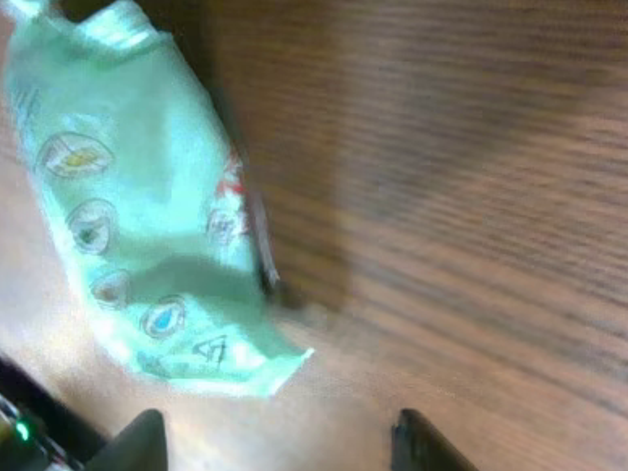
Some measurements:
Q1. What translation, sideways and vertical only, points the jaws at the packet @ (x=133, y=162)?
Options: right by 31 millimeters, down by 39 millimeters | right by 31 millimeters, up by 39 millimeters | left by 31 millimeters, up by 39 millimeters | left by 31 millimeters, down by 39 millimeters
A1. left by 31 millimeters, up by 39 millimeters

